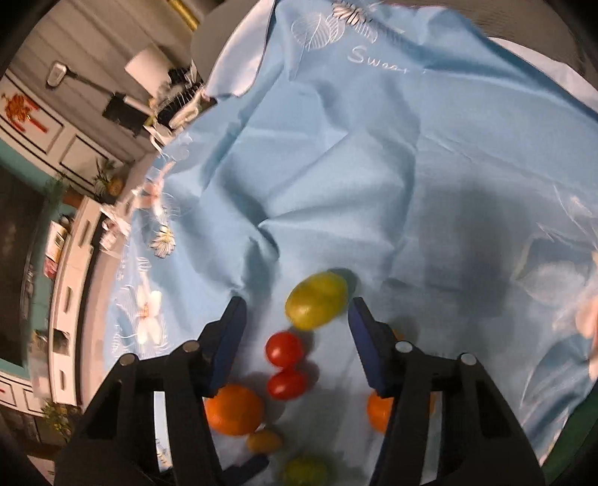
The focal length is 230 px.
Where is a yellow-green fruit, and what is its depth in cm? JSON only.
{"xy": [318, 299], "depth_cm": 13.9}
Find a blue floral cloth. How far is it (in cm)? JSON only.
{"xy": [389, 147], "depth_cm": 16.1}
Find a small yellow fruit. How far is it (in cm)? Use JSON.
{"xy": [266, 439], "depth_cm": 12.6}
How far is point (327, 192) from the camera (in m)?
0.17
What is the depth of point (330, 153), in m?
0.18
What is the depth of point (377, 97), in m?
0.20
